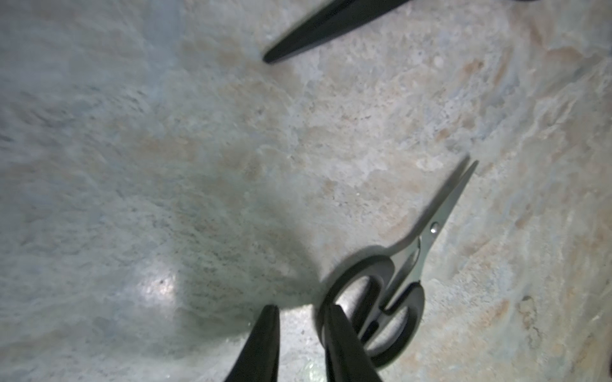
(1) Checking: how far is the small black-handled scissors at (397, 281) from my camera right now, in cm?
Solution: approx. 11 centimeters
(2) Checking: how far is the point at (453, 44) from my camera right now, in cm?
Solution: approx. 10 centimeters
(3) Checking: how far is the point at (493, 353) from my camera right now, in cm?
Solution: approx. 16 centimeters
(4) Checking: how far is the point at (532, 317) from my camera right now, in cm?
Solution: approx. 16 centimeters
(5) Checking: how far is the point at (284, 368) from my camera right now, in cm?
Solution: approx. 11 centimeters
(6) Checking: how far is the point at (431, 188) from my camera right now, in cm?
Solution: approx. 11 centimeters
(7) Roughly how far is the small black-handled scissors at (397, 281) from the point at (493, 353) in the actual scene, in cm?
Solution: approx. 12 centimeters
